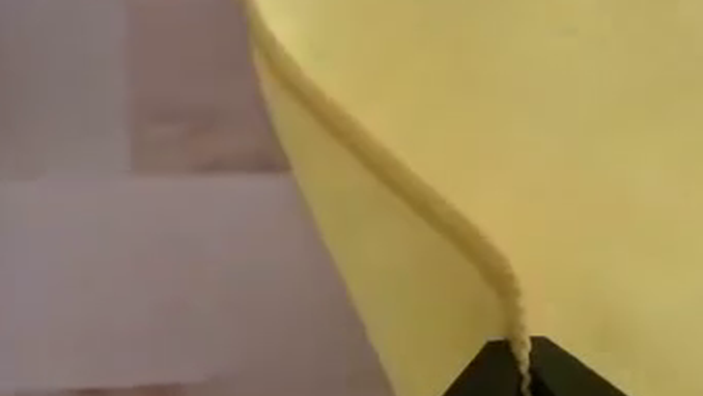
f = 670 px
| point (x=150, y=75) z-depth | 15 cm |
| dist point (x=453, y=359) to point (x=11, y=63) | 11 cm |
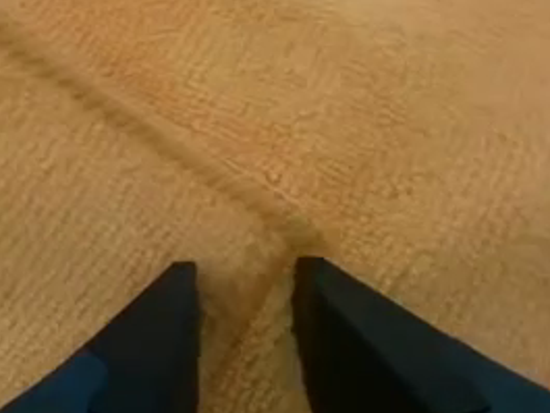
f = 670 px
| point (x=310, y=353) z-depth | 10 cm |
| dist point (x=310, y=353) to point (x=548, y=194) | 4 cm |
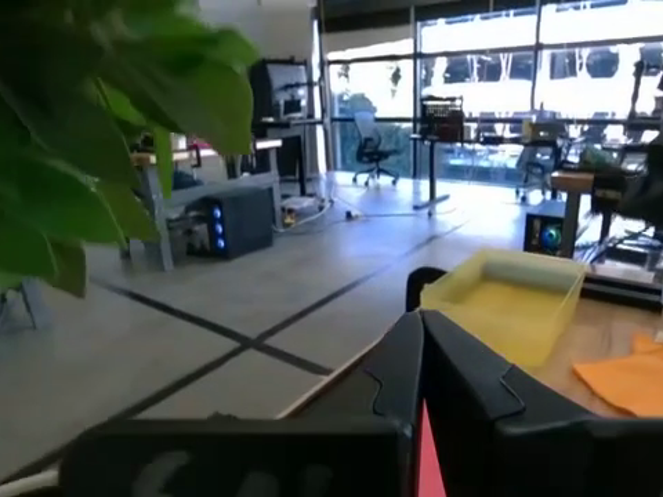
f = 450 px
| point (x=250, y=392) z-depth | 196 cm |
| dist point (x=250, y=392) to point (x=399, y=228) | 259 cm |
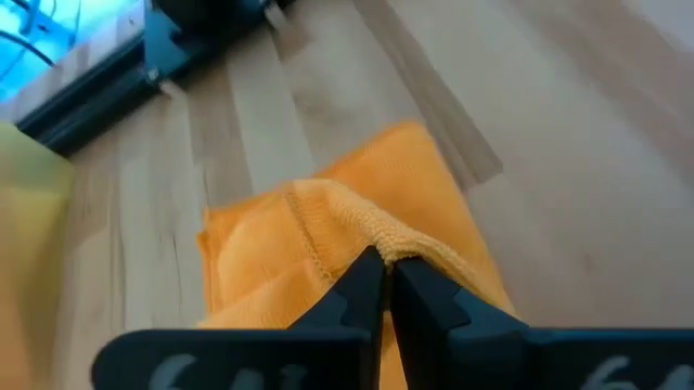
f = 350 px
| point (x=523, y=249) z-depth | 14 cm |
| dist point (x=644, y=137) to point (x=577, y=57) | 5 cm |
